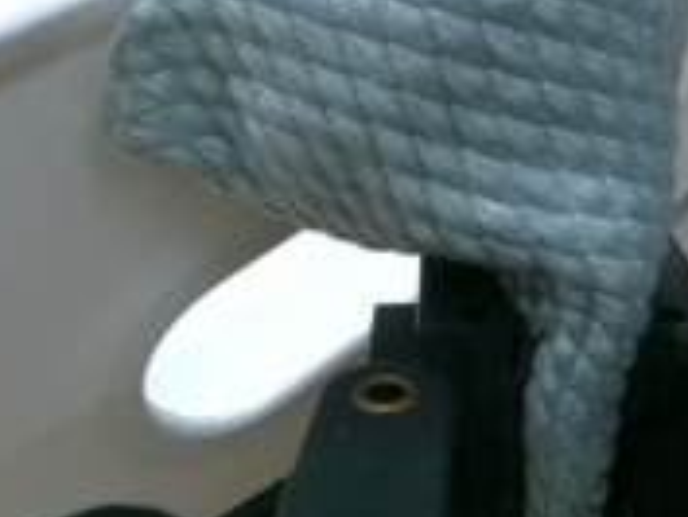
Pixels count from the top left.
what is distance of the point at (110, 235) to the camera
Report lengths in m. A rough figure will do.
It's about 0.08 meters away.
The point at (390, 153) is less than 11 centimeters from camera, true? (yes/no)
yes
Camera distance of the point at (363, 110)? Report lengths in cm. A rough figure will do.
7 centimeters from the camera.
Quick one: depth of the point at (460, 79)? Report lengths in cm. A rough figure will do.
I'd estimate 7 centimeters.
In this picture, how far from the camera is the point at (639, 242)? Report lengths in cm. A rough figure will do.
The depth is 7 centimeters.
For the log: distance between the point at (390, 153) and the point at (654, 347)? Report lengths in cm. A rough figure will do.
Estimated: 3 centimeters.
